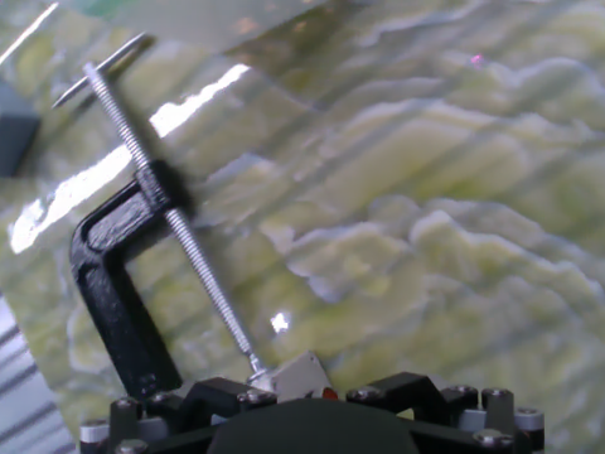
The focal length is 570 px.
Question: What's nearer the camera in this picture, the spot at (42,423) or the spot at (187,251)?
A) the spot at (187,251) B) the spot at (42,423)
Answer: A

Question: What's nearer the camera in this picture, the spot at (151,38) or the spot at (461,315)?
A) the spot at (461,315) B) the spot at (151,38)
Answer: A

Question: I need to know: is the spot at (488,347) over 0.5 meters from the camera?
A) Yes B) No
Answer: B

Question: What's the range from the camera to the spot at (417,255)?
A) 0.11 meters B) 0.70 meters C) 0.38 meters D) 0.20 meters
Answer: C

Question: Estimate the camera's range to the spot at (436,188).
A) 0.37 meters B) 1.47 meters C) 2.93 meters D) 0.74 meters
Answer: A

